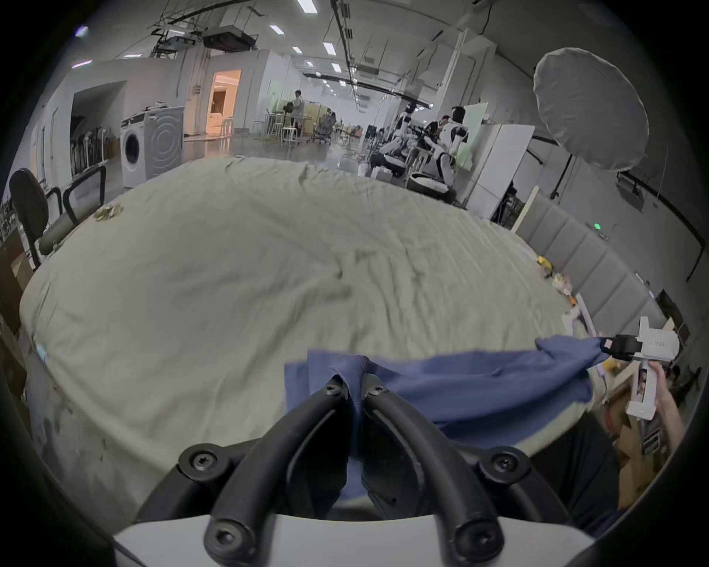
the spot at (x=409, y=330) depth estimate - 30 centimeters.
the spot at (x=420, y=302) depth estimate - 35 centimeters.
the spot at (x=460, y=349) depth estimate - 29 centimeters.
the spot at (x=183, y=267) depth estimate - 26 centimeters.
